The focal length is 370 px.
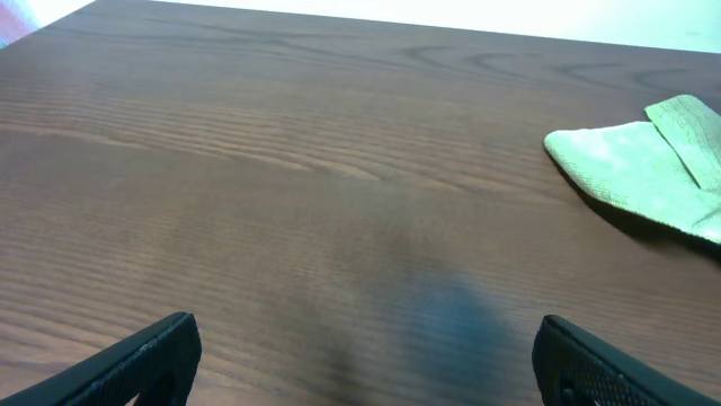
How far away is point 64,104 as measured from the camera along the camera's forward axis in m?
0.384

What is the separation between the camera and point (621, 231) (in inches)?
11.23

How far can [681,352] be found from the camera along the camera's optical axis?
22.2cm

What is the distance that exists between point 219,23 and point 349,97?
281 millimetres

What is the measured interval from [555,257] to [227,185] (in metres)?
0.265

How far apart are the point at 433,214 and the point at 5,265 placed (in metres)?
0.308

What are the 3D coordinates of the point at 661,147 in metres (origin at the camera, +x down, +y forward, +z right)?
(-0.054, 0.348, 0.288)

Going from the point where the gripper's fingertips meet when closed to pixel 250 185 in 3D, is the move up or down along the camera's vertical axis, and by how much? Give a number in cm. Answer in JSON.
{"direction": "up", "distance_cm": 4.9}

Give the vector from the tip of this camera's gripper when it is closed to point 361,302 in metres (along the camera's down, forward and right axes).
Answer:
(0.031, 0.144, 0.000)

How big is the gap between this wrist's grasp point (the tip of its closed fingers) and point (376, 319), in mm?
142

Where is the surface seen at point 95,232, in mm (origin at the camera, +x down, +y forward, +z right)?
(22, 271, -201)

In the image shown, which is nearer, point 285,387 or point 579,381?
point 579,381

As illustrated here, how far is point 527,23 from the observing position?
1.785 ft

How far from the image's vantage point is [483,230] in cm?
28.3

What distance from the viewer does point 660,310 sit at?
24.0 cm

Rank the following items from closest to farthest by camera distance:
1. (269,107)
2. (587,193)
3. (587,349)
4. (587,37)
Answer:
(587,349)
(587,193)
(269,107)
(587,37)

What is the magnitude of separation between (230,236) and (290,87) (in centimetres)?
21.5

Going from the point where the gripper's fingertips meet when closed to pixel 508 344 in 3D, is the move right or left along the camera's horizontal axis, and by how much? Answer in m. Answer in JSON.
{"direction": "right", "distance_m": 0.090}

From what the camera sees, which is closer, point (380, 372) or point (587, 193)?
point (380, 372)

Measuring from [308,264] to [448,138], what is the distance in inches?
7.60

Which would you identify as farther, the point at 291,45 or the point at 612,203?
the point at 291,45

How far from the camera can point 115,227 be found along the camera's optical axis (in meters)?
0.275

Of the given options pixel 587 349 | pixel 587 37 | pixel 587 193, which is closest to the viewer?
pixel 587 349

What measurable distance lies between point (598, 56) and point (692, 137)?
0.619 feet

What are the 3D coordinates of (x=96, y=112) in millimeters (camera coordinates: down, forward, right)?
(-95, 376, -277)

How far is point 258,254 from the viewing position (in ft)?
0.862

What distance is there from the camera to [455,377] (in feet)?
0.685
